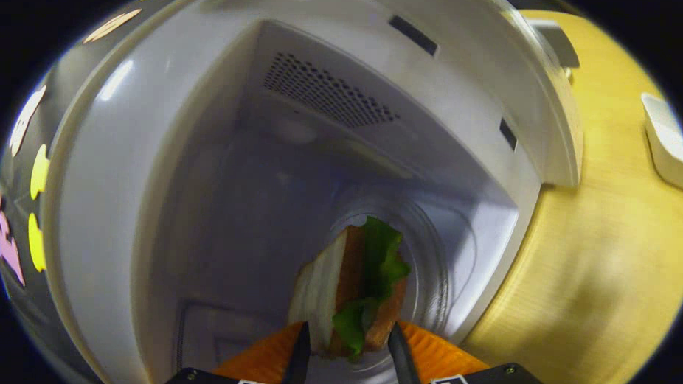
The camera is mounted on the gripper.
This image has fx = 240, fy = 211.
- How far into the scene is the surface at <454, 329>, counting from the camera? Round it.
- 12 cm
- So how far away from us is the surface at <533, 226> in this picture? Round it.
- 15 cm
- Is it the case that the surface at <478, 97> is closer to the camera than the surface at <451, 332>?
- yes
- The surface at <512, 206> — depth? Round it.
- 12 cm
- What is the distance between the camera and the surface at <529, 276>? Round it.
- 13 cm
- The surface at <450, 104> is how far from the camera? Round it.
- 8 cm
